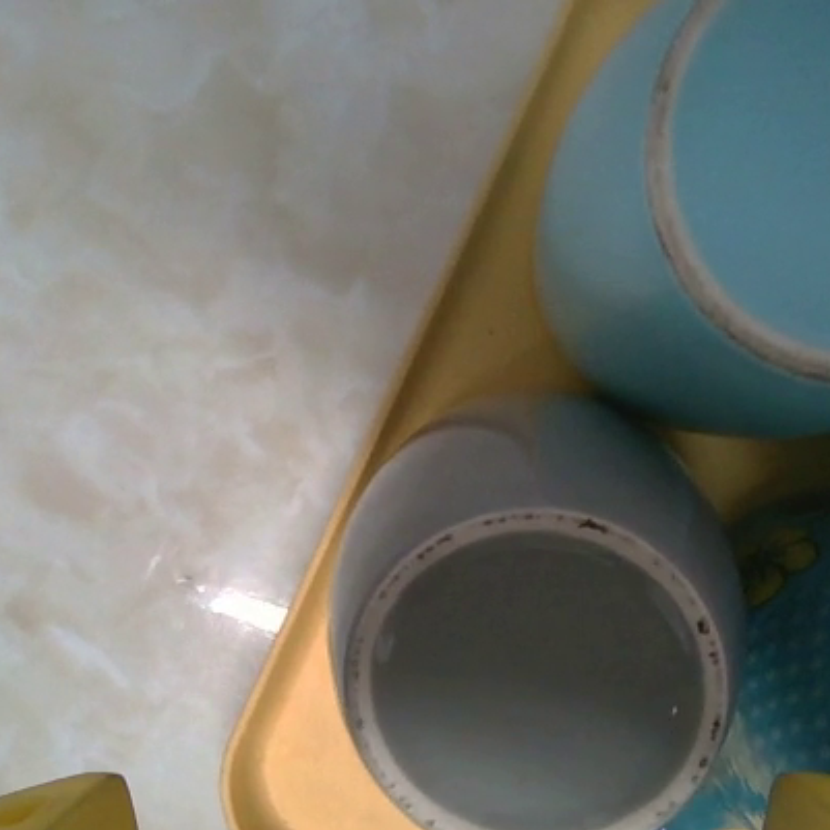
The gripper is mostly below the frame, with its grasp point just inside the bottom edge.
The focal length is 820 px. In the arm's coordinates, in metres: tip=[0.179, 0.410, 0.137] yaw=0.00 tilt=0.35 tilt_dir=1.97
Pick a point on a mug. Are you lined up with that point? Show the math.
Mug: at (539, 601)
Going straight down, the gripper lands at: (469, 744)
Error right in the image ≈ 0.009 m
Error up in the image ≈ 0.021 m
Image right, in the arm's axes = (cos(yaw), sin(yaw)) = (cos(0.00), sin(0.00)) = (1.000, 0.000)
Image up, in the arm's axes = (-sin(yaw), cos(yaw)) = (0.000, 1.000)
Move = error right × image right + error up × image up = 0.009 × (1.000, 0.000) + 0.021 × (0.000, 1.000) = (0.009, 0.021) m
Goal = tip + move = (0.179, 0.410) + (0.009, 0.021) = (0.188, 0.431) m
Distance to move = √(0.009² + 0.021²) = 0.023 m
Lined up (within 0.02 m)? 0.023 ≥ 0.02, so no
